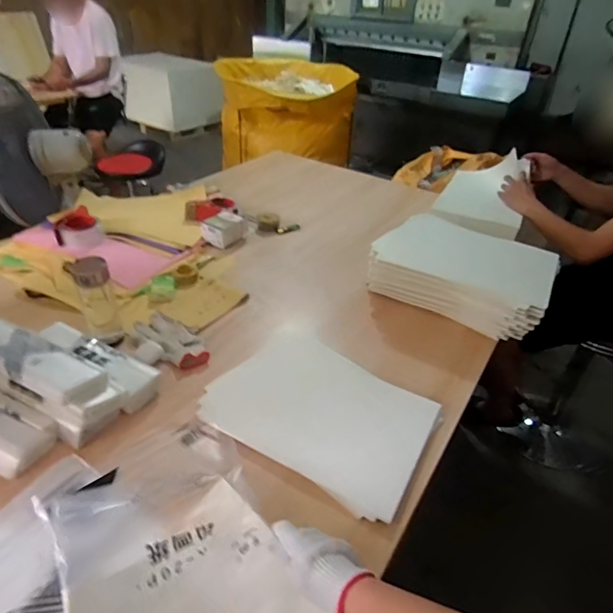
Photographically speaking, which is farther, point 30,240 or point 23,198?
point 23,198

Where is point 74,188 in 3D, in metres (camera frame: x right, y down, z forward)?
(-0.730, -0.370, 1.384)

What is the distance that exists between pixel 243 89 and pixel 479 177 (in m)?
1.43

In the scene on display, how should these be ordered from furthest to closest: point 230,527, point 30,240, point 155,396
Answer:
point 30,240, point 155,396, point 230,527

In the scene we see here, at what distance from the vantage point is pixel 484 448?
1.70 m

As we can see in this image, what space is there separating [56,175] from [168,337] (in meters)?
0.75

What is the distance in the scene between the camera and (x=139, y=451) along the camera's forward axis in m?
0.73

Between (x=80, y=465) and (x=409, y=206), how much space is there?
1359mm

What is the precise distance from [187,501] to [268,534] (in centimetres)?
11.7

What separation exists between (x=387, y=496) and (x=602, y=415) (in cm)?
154.1

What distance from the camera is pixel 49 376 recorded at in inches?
27.75

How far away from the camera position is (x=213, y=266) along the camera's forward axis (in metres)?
1.21

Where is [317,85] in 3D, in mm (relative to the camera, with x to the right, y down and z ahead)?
(62, -1291, 2568)

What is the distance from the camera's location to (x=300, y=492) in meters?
0.68

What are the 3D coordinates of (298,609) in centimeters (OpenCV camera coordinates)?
(-0.9, 34.4, 50.0)

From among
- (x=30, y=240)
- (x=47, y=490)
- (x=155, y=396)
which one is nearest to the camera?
(x=47, y=490)

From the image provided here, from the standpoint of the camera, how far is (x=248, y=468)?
27.90 inches

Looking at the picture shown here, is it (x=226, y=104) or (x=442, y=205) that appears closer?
(x=442, y=205)

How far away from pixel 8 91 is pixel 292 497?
136.8 centimetres

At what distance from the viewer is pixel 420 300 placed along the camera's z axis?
104.9 centimetres

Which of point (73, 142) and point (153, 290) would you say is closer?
point (153, 290)

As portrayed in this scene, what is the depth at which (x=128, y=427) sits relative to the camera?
0.77 m

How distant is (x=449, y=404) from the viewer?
83.7 cm
